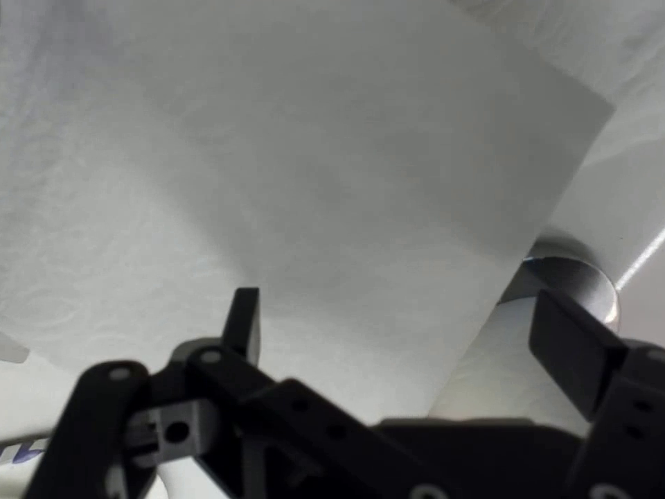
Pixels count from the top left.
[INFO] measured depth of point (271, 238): 7.3 in
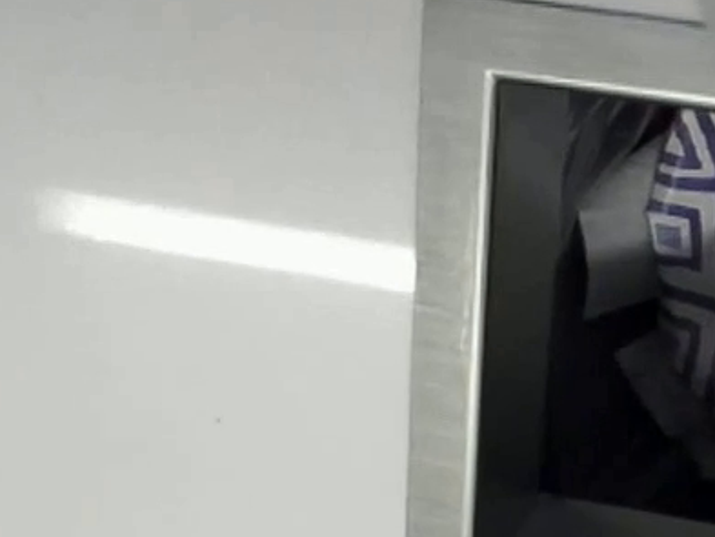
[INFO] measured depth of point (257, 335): 14.4 in
